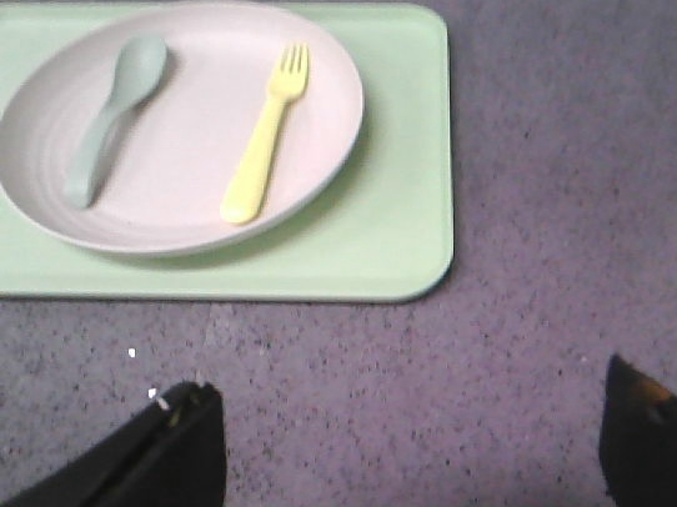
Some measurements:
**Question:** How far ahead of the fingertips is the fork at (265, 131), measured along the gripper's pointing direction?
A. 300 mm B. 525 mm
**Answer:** A

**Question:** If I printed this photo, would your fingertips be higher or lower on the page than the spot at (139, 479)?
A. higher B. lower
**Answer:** A

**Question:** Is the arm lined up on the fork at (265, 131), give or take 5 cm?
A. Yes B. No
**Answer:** B

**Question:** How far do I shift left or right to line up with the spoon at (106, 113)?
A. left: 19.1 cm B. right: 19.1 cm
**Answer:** A

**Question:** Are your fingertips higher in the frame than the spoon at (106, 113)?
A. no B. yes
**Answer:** A

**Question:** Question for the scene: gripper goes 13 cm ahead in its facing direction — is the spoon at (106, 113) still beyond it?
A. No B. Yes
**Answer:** B

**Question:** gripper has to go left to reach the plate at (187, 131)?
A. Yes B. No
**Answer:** A

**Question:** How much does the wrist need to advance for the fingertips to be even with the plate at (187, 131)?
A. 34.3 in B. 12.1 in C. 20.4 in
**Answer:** B

